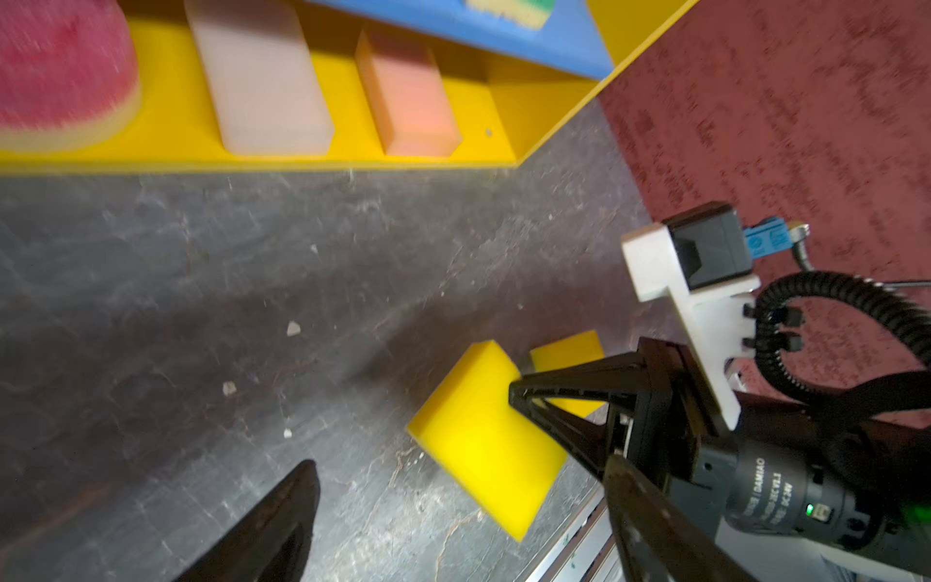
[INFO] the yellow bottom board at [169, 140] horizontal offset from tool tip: Left: 185 mm
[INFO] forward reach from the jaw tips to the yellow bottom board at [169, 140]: 169 mm
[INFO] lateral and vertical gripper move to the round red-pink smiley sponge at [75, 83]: Left: 191 mm and up: 100 mm
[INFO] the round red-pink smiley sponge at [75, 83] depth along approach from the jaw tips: 130 mm
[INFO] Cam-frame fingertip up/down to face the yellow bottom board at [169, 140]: Up
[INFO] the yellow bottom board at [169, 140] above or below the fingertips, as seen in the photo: Above
